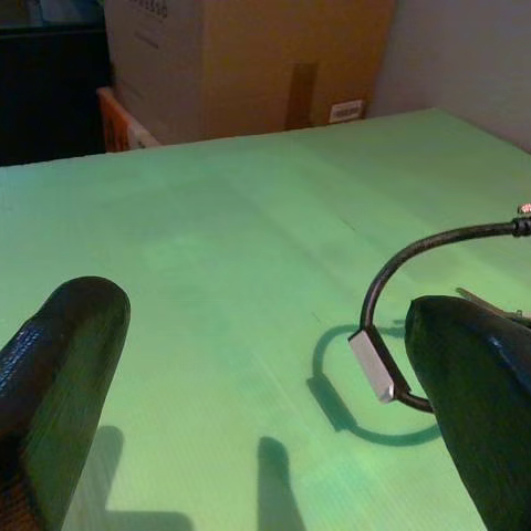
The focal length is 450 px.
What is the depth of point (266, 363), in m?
0.251
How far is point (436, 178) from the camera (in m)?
0.460
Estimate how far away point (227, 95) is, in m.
0.555
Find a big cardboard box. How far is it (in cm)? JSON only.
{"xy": [208, 69], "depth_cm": 52.4}
